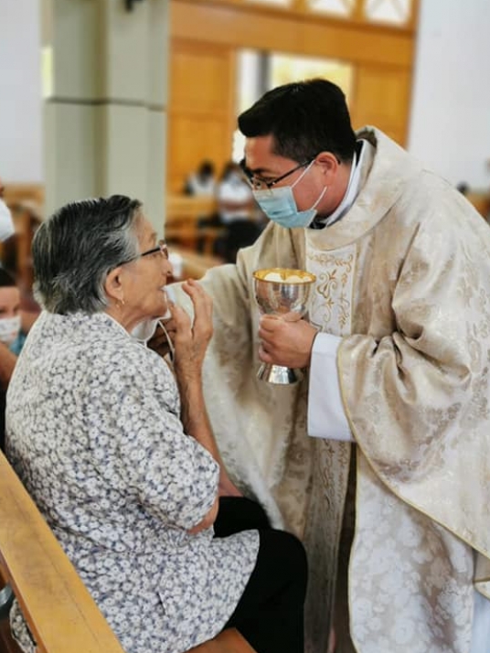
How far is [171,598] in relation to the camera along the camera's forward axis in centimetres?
144

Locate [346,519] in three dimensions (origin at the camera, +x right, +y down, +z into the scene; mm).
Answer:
(259, 493, 1920)

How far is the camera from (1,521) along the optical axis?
118 centimetres

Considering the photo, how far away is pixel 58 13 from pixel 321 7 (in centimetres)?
636

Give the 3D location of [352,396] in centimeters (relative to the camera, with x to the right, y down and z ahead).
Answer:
(23, 15, 160)

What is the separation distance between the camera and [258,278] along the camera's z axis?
5.38ft

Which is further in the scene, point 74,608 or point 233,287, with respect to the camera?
point 233,287

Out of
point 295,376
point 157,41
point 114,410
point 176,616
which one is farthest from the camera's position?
point 157,41

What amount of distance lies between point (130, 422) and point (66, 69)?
3747 mm

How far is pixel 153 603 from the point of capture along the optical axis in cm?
141

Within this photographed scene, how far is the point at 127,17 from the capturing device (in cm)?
432

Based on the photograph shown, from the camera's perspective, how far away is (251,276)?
2.06 meters

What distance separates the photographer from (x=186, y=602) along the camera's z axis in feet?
4.82

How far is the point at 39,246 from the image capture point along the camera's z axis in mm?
1417

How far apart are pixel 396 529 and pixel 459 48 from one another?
11.0 meters

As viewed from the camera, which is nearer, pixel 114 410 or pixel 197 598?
pixel 114 410

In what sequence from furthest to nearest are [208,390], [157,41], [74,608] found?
1. [157,41]
2. [208,390]
3. [74,608]

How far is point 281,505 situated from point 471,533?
0.65 meters

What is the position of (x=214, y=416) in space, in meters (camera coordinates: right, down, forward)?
(-0.09, 0.25, 2.08)

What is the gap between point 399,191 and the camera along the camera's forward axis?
1.66 m

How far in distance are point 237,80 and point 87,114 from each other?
551 centimetres

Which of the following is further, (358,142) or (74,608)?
(358,142)

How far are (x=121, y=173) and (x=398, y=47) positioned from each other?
7.42 metres
